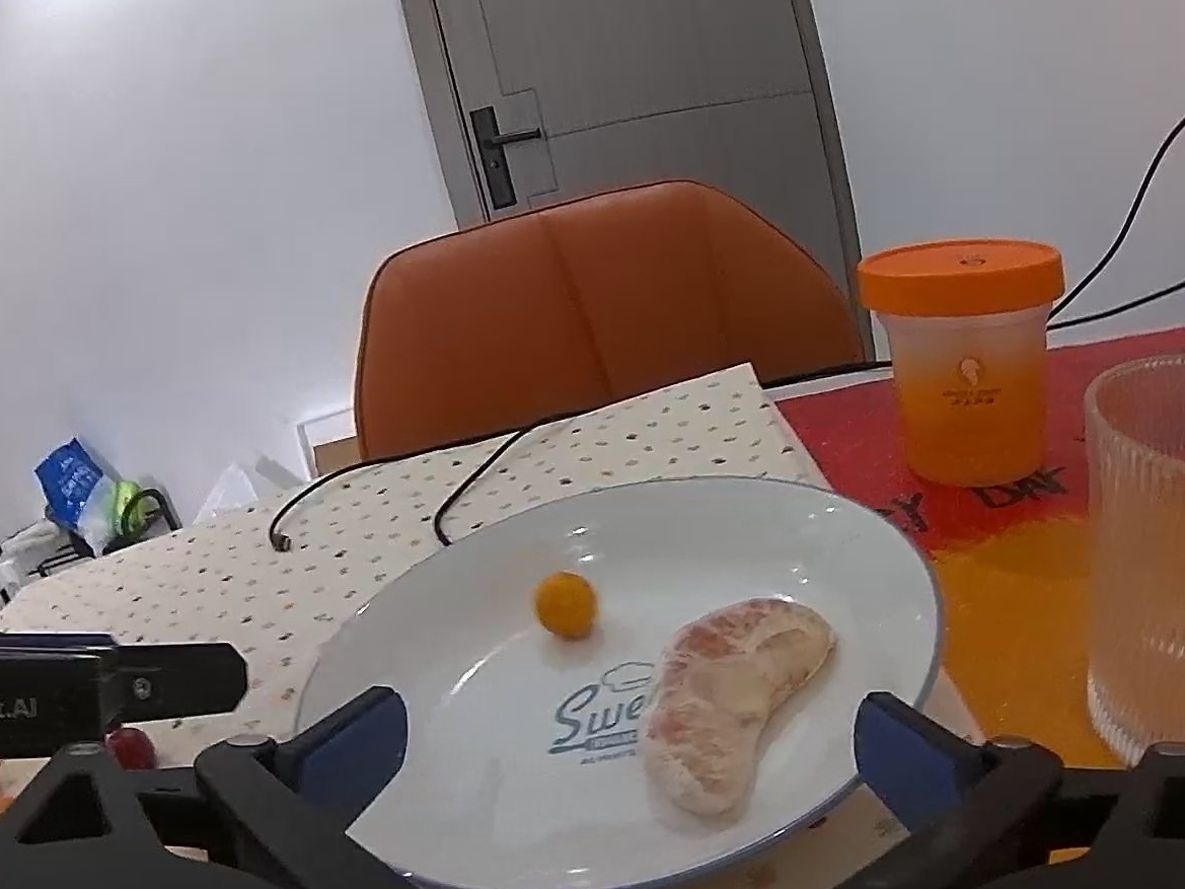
* **depth to the white plate:** 22.1 cm
* **the brownish-yellow round fruit near <563, 604> est. width:** 2.4 cm
* **spatial distance the brownish-yellow round fruit near <563, 604> to the white plate near <523, 796>:** 8.1 cm
